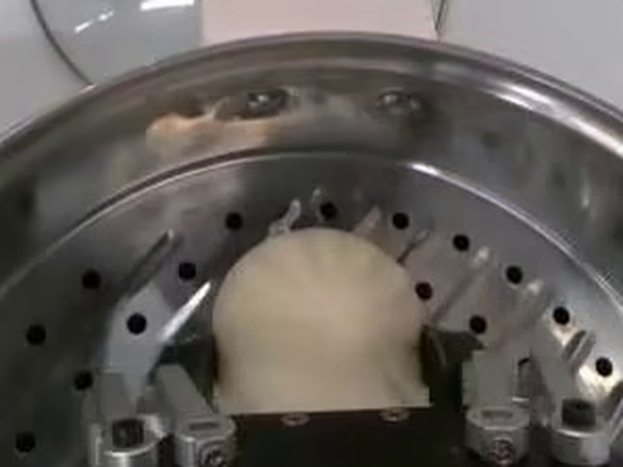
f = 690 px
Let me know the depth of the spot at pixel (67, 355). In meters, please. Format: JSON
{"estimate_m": 0.229}

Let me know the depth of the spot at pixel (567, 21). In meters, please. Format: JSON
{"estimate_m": 0.468}

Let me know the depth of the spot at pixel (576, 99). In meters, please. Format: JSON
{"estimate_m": 0.201}

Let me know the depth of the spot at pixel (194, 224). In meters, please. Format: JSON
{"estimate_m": 0.237}

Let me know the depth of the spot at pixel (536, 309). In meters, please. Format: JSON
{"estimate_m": 0.254}

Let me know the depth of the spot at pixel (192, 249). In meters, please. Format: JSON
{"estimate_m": 0.238}

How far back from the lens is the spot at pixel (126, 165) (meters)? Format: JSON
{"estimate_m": 0.212}

